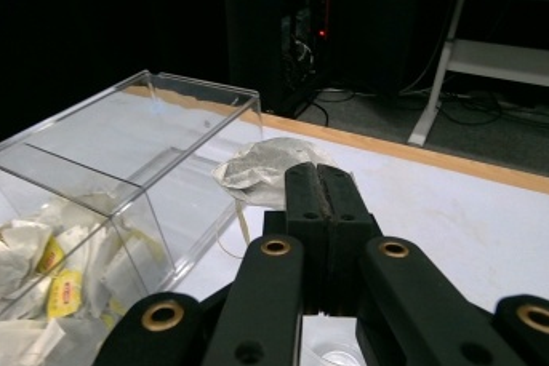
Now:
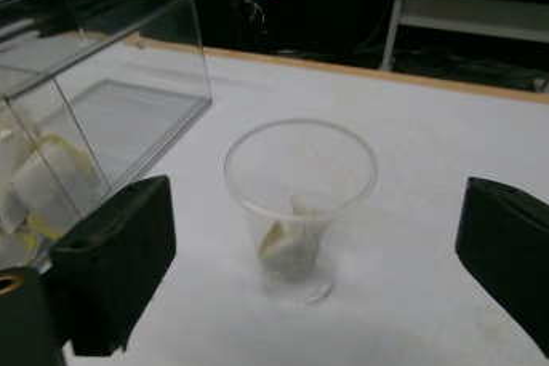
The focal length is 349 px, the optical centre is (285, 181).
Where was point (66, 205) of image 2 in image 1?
[140, 288]
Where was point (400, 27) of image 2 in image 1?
[448, 73]
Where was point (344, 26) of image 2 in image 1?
[391, 70]
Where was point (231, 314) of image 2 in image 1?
out of view
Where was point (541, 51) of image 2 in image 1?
out of view
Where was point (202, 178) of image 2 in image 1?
hidden
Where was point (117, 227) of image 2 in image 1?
on the gripper
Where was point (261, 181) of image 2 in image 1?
hidden
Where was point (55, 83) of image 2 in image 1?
[145, 195]
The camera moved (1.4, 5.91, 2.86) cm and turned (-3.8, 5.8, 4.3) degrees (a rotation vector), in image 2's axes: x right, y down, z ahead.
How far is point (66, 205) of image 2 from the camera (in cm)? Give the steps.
In image 1: (140, 288)
Lens distortion: small
Without the rotation = (140, 288) rotated by (3.8, -5.8, -4.3) degrees = (108, 280)
Shift in y = 280 − 205 = 75 px
Pixels from centre = 280 − 181 = 99 px
Depth = (focal length × move down − pixels from centre × move ahead) ÷ shift = (349 × 5.91 − 99 × 2.86) ÷ 75 = (2062.59 − 283.14) ÷ 75 = 1779.45 ÷ 75 = 23.7 cm
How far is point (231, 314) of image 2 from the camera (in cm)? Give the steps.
In image 1: out of view, so can't triangulate
Estimated depth ≈ 20.7 cm
